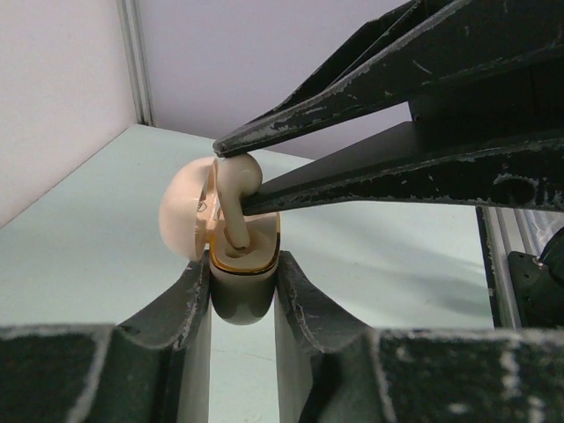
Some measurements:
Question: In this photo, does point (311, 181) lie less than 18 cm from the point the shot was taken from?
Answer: Yes

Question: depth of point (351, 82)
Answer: 10.2 cm

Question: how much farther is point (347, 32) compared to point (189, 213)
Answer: 54.8 cm

